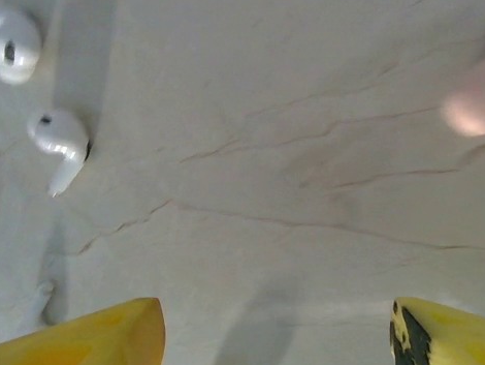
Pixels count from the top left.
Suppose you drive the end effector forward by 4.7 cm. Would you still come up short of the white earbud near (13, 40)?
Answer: yes
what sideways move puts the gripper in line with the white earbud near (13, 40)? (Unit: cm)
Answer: Measured left/right from the fingertips, the white earbud near (13, 40) sits 8.6 cm left.
